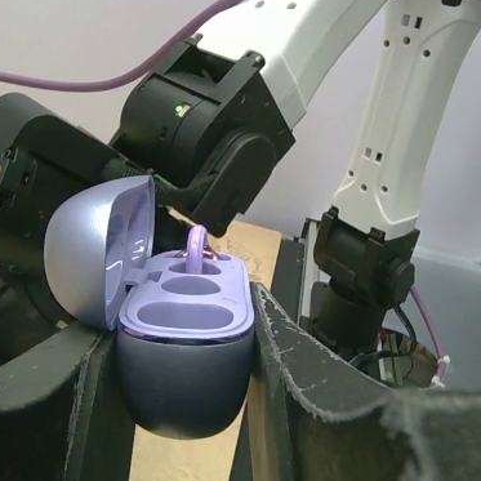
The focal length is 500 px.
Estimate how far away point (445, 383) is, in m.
0.492
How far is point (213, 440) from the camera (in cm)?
39.0
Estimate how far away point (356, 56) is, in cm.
68.4
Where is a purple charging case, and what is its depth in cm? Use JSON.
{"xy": [141, 301], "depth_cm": 11.0}
